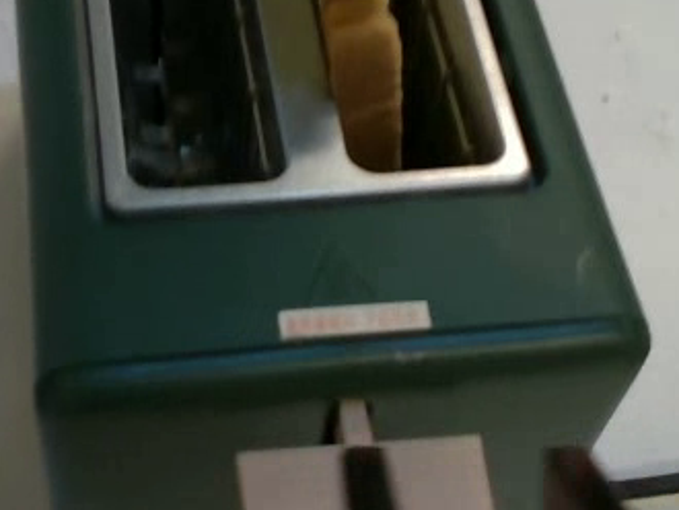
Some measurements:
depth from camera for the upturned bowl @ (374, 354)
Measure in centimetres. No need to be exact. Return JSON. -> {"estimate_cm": null}
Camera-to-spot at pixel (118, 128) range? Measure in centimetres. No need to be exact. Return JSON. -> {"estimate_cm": 27}
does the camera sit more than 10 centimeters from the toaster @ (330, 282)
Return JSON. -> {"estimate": true}
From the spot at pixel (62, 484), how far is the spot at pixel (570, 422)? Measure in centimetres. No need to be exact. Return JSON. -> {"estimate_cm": 11}
